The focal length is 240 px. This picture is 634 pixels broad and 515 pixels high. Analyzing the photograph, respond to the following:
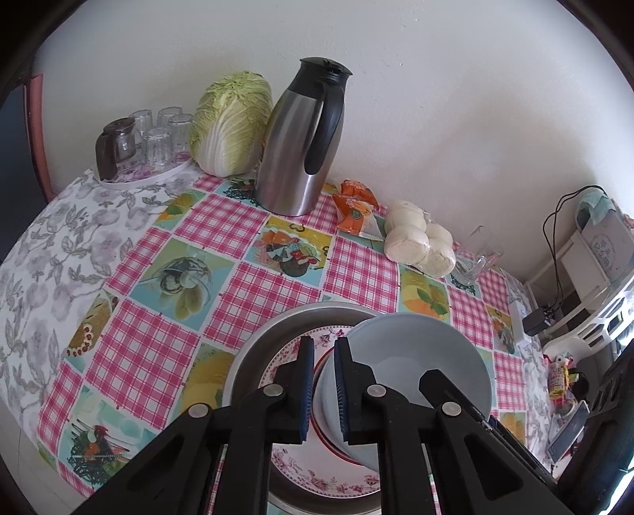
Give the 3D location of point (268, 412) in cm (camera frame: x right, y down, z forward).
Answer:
(-1.7, 4.3, 6.9)

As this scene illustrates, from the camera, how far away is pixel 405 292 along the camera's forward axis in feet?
1.289

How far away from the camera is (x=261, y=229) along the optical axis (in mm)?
379

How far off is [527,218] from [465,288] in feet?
1.093

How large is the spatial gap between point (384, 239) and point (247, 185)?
28.7 centimetres

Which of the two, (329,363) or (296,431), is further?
(329,363)

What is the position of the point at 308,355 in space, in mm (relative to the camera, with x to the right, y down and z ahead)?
(-6, 33, 102)

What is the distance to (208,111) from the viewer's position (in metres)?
0.295

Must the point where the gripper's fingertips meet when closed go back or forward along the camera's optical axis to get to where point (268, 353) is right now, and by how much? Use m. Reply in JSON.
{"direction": "forward", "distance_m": 0.089}

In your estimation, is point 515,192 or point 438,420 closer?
point 438,420

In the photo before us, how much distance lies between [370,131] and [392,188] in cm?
15.3

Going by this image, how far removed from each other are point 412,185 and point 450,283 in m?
0.250

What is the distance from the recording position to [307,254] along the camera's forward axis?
377mm

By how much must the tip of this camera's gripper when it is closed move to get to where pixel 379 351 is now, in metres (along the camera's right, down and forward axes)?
(0.039, 0.014, 0.025)

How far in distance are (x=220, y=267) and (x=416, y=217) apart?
1.129ft

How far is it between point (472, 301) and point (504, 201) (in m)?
0.300

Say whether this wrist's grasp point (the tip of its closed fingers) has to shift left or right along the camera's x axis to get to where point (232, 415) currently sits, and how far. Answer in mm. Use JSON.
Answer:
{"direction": "left", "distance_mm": 29}

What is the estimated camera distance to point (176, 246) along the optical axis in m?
0.310

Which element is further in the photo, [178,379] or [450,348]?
[178,379]

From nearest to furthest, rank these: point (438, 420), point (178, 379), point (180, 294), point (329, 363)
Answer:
point (438, 420), point (329, 363), point (178, 379), point (180, 294)

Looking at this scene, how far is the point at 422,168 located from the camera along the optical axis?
1.603 feet

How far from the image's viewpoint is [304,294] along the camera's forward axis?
0.333 meters

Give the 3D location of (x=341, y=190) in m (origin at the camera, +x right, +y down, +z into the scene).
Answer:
(0.040, -0.173, 0.454)

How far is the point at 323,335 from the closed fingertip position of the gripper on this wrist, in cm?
12.1

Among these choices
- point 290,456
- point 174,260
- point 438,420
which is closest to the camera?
point 438,420

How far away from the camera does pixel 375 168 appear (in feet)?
1.682

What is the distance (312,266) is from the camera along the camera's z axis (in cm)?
36.6
